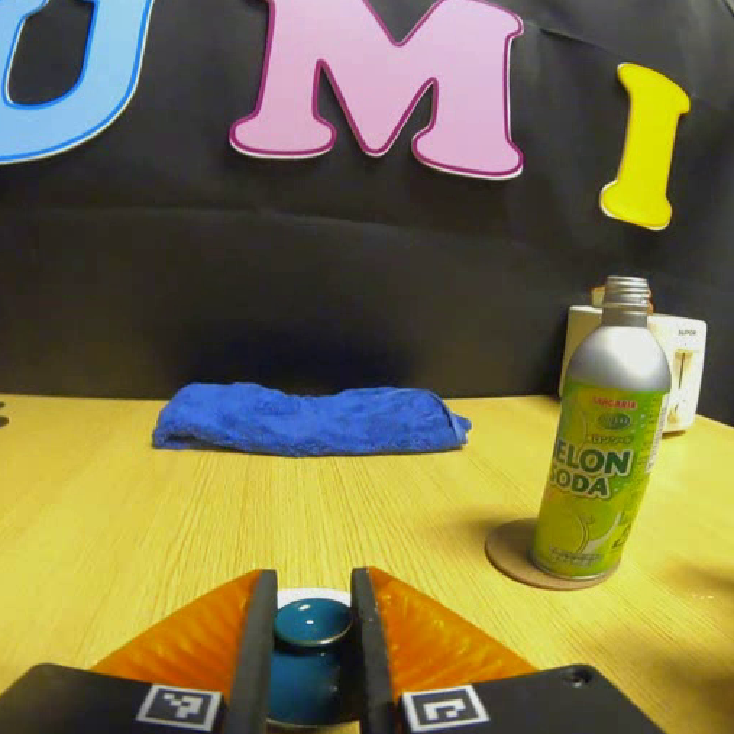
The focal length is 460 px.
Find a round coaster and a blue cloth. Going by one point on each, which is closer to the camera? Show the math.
Round coaster: at (507, 546), depth ~ 25.5 cm
Blue cloth: at (236, 416), depth ~ 46.5 cm
Comparison: 25.5 < 46.5
Answer: round coaster
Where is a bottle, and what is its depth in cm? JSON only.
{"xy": [616, 384], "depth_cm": 18.7}
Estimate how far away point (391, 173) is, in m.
0.479
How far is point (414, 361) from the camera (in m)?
0.583
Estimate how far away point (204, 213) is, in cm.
48.1
